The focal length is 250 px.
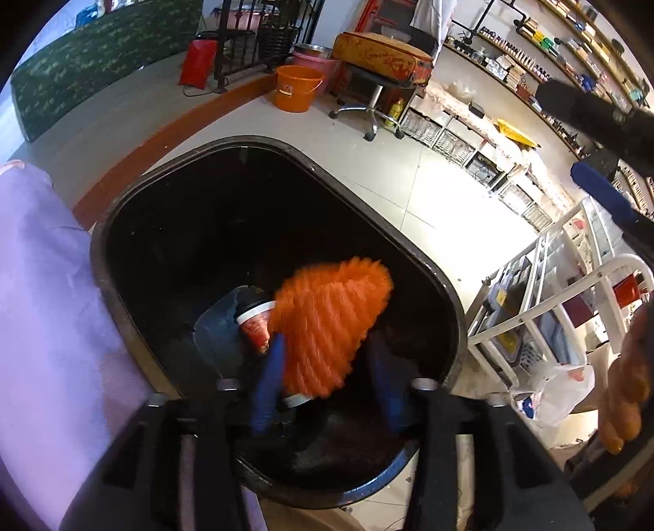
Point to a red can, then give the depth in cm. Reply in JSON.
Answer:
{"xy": [256, 331], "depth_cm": 31.9}

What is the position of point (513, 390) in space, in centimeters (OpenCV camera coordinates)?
(61.4, 38.2, 59.9)

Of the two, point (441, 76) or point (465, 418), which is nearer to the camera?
point (465, 418)

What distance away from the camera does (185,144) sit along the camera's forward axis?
3.238ft

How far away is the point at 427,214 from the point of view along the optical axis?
1148 mm

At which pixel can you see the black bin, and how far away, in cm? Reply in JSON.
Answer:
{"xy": [122, 229], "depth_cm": 16.2}

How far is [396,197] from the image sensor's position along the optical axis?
3.751ft

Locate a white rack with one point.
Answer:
[552, 306]

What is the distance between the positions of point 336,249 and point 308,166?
0.09 meters

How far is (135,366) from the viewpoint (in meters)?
0.11

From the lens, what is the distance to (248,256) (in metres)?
0.36

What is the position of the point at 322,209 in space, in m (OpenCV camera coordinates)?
(-0.006, -0.060, 0.227)

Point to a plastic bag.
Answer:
(560, 388)

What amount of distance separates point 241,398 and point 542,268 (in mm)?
903

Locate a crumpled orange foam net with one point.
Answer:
[327,319]

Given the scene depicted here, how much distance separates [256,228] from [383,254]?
0.570ft

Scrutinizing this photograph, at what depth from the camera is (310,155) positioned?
113.3 cm

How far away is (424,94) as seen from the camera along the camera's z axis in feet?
3.93

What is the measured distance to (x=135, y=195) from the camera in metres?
0.16

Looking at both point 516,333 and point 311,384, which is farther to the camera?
point 516,333

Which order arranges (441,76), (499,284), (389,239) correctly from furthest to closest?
(441,76) → (499,284) → (389,239)

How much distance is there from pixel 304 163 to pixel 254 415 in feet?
0.68
